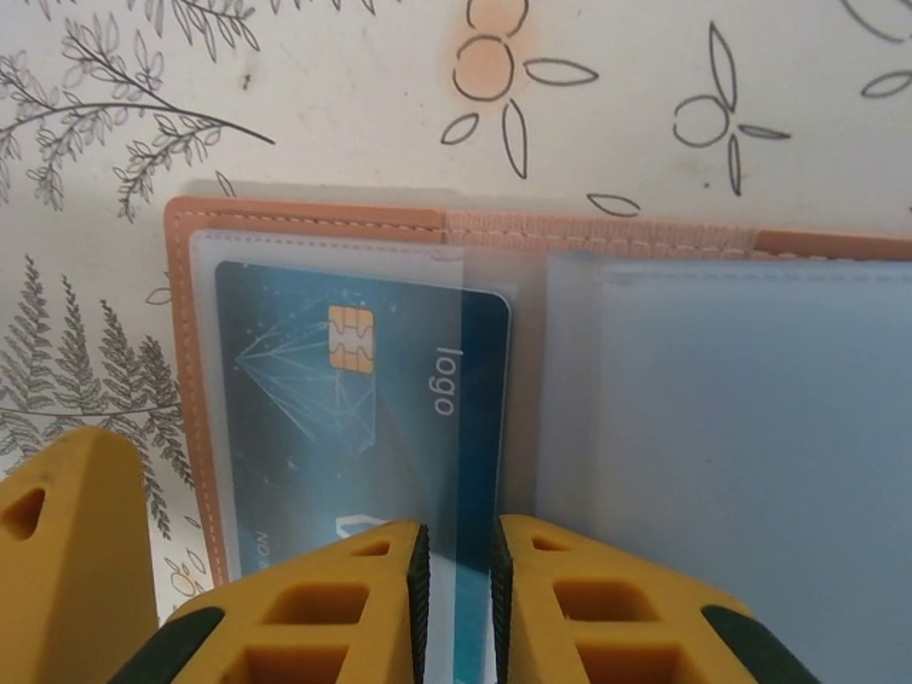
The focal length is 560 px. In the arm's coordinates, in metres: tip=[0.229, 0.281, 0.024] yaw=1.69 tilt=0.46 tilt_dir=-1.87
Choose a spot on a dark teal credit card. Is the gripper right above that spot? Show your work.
Dark teal credit card: at (312, 413)
Where the gripper would land: (468, 535)
Offset right in the image ≈ -0.031 m
Offset up in the image ≈ 0.018 m
Image right, in the arm's axes = (cos(yaw), sin(yaw)) = (cos(1.69), sin(1.69)) = (-0.119, 0.993)
Image up, in the arm's axes = (-sin(yaw), cos(yaw)) = (-0.993, -0.119)
Move = offset right × image right + offset up × image up = -0.031 × (-0.119, 0.993) + 0.018 × (-0.993, -0.119) = (-0.014, -0.033) m
Goal = tip + move = (0.229, 0.281) + (-0.014, -0.033) = (0.215, 0.248) m
Length of the move = √((-0.014)² + (-0.033)²) = 0.036 m
Lined up (within 0.02 m)? 0.036 ≥ 0.02, so no
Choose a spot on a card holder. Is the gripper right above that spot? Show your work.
Card holder: at (312, 221)
Where the gripper would land: (468, 535)
Offset right in the image ≈ -0.032 m
Offset up in the image ≈ 0.051 m
Image right, in the arm's axes = (cos(yaw), sin(yaw)) = (cos(1.69), sin(1.69)) = (-0.119, 0.993)
Image up, in the arm's axes = (-sin(yaw), cos(yaw)) = (-0.993, -0.119)
Move = offset right × image right + offset up × image up = -0.032 × (-0.119, 0.993) + 0.051 × (-0.993, -0.119) = (-0.047, -0.038) m
Goal = tip + move = (0.229, 0.281) + (-0.047, -0.038) = (0.182, 0.243) m
Length of the move = √((-0.047)² + (-0.038)²) = 0.060 m
Lined up (within 0.02 m)? 0.060 ≥ 0.02, so no
